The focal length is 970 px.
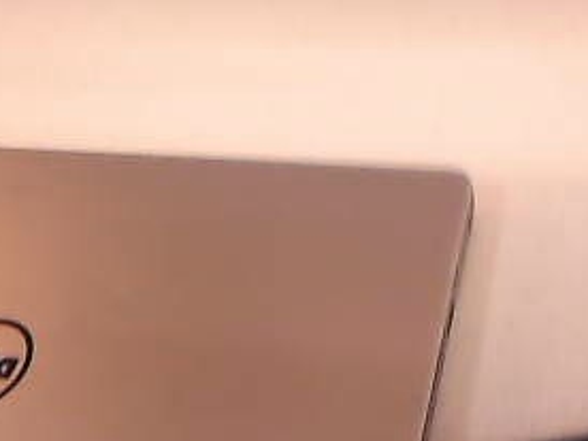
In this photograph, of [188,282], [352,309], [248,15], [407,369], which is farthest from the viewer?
[248,15]

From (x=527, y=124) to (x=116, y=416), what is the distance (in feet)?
0.70

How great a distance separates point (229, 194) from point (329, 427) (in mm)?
118

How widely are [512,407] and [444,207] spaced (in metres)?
0.08

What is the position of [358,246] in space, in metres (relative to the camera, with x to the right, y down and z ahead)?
(0.024, 0.009, 0.358)

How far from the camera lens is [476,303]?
1.166ft

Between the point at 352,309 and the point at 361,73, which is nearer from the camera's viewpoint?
the point at 352,309

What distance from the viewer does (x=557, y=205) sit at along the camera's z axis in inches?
15.00

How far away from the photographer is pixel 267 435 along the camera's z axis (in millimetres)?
309

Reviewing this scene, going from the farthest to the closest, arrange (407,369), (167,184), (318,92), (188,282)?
(318,92) > (167,184) > (188,282) > (407,369)

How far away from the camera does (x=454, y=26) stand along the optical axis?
477 mm

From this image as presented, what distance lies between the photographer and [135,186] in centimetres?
40.5

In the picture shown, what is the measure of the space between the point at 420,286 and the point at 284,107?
0.15 meters

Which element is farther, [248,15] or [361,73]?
[248,15]

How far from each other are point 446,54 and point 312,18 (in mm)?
81

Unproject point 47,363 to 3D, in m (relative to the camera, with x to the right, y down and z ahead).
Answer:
(-0.088, 0.051, 0.347)

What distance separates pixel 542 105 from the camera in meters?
0.42

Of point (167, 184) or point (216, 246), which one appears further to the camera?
point (167, 184)

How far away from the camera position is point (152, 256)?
0.37 metres

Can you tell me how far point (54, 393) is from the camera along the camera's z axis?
33.7cm

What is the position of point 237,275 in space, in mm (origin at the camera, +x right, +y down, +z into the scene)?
(-21, 20, 358)

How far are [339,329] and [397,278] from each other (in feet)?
0.10

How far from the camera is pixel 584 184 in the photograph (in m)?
0.39
